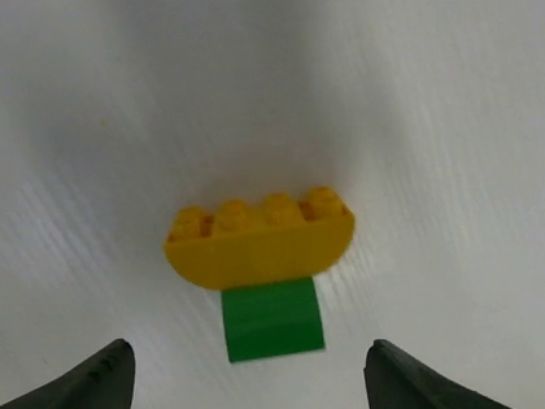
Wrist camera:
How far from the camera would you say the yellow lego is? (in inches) Maybe 6.4 inches.
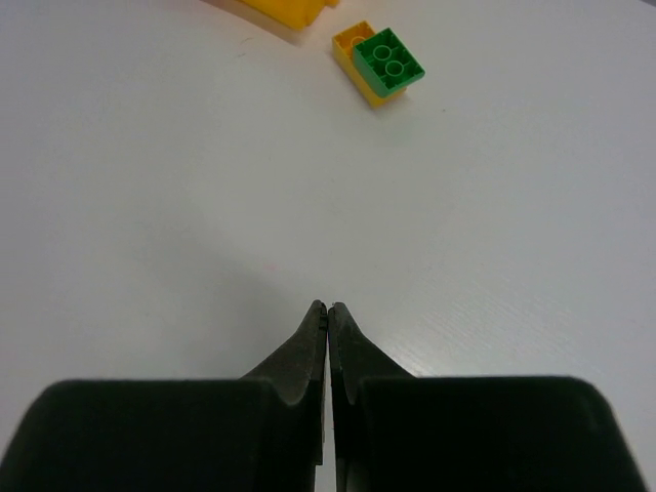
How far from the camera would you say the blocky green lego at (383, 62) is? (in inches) Maybe 11.3 inches.
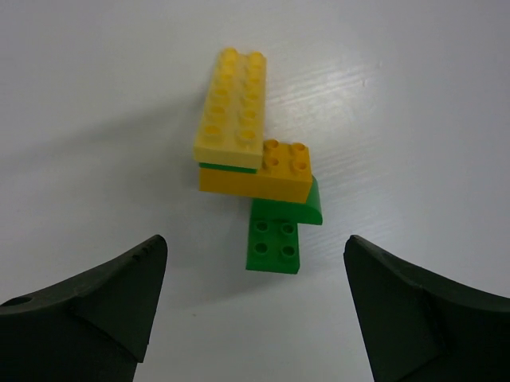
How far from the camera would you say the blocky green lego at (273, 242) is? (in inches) Maybe 7.4 inches.
